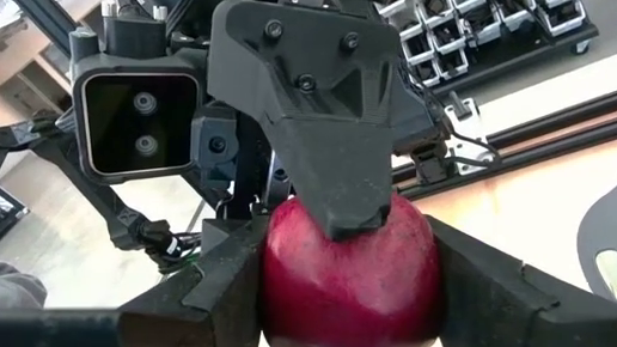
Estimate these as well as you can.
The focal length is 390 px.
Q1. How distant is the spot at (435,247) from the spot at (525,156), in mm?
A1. ~542mm

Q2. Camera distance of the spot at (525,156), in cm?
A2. ~55cm

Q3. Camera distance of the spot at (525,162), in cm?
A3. ~55cm

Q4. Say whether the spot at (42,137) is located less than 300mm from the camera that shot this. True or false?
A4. false

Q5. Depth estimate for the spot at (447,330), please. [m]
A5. ~0.09m

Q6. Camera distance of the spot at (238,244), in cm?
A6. ~8cm

